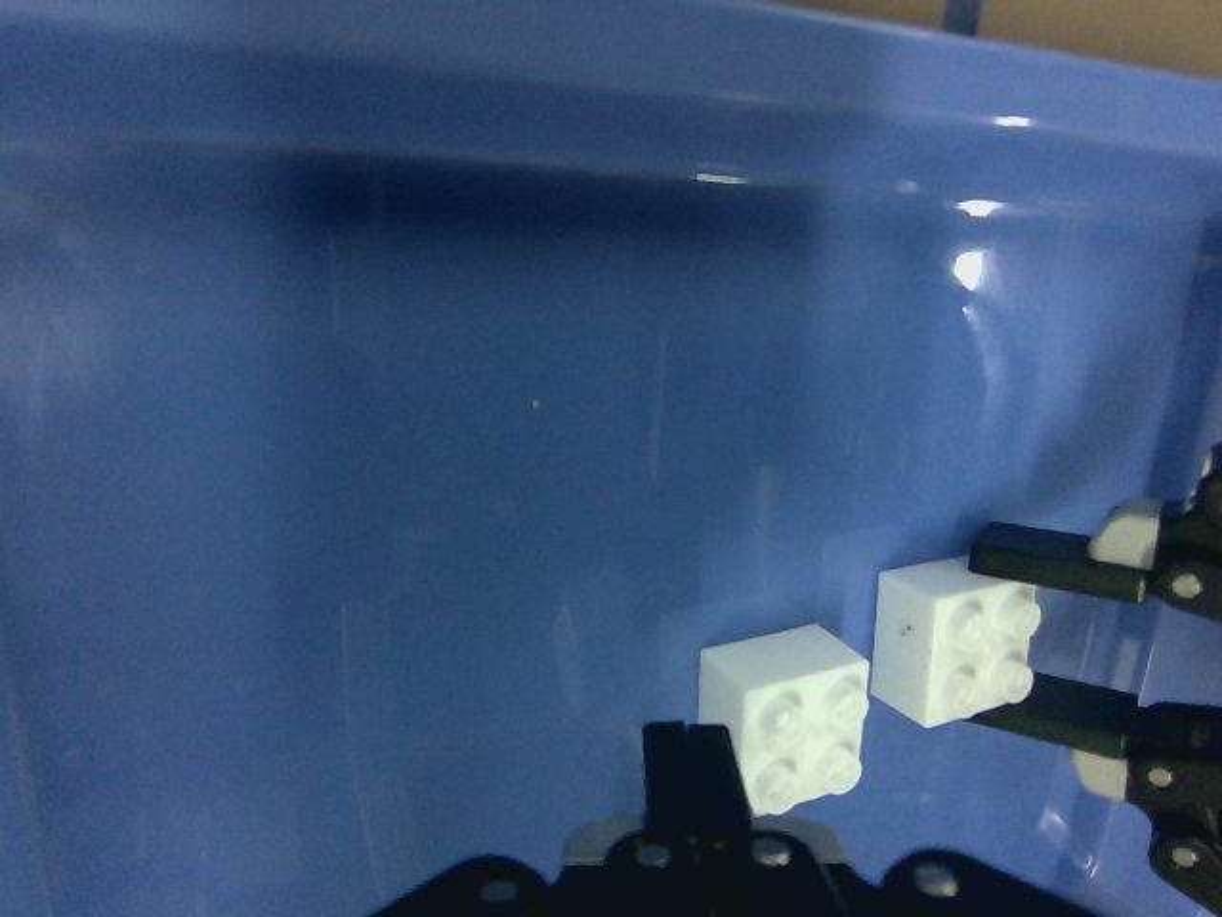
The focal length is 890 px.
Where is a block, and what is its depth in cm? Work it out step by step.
Position in the image: (787, 692)
Endpoints: (771, 635), (807, 800)
Apparent size = √((807 − 771)² + (800 − 635)²) = 169 px
Real size ≈ 3.7 cm
Depth = focal length × real size ÷ apparent size = 890 × 3.7 ÷ 169 = 19.5 cm
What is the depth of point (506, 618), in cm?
18.2
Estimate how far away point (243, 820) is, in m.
0.17
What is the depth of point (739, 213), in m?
0.17
